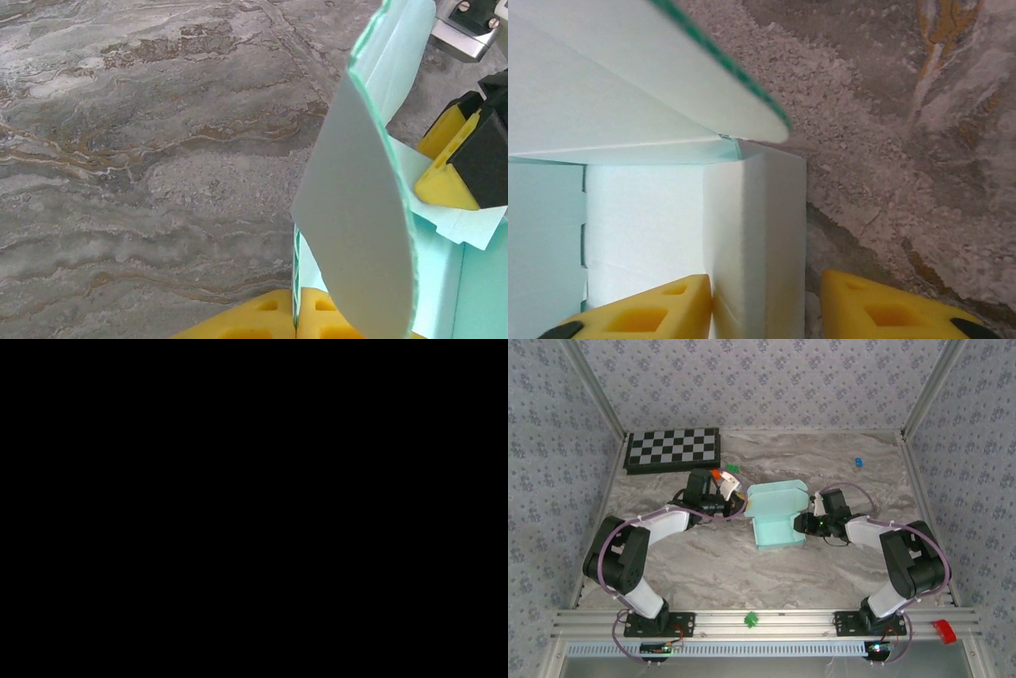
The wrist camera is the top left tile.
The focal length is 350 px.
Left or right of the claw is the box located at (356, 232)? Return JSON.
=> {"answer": "right"}
